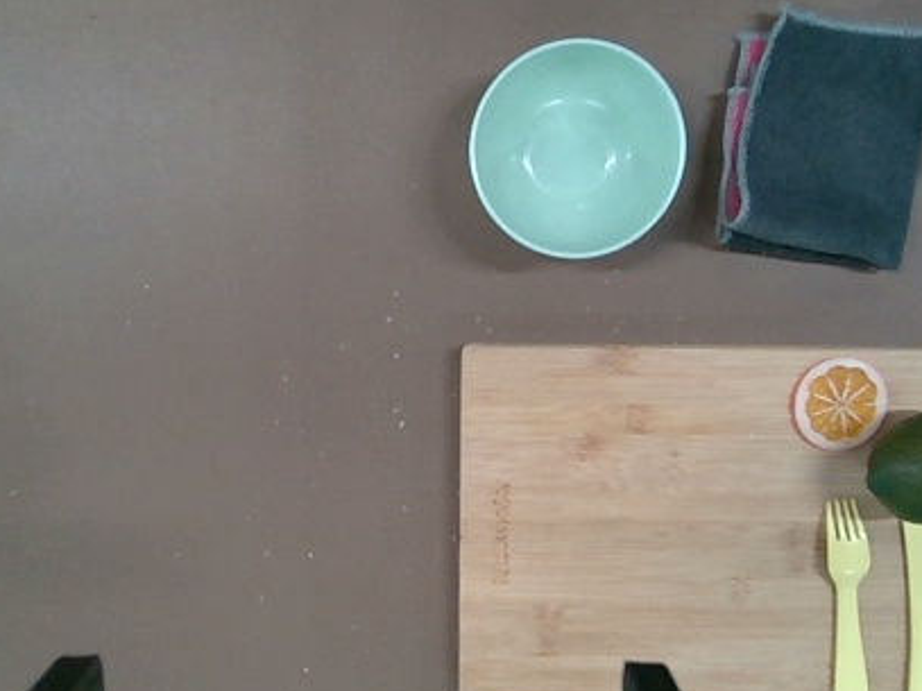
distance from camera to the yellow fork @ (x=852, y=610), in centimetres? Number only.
55.6
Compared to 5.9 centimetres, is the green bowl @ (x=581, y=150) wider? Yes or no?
yes
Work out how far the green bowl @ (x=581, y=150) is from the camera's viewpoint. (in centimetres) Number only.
52.6
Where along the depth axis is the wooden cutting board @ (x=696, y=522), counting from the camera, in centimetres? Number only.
55.7
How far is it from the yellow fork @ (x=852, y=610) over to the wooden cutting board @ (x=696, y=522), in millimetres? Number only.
116
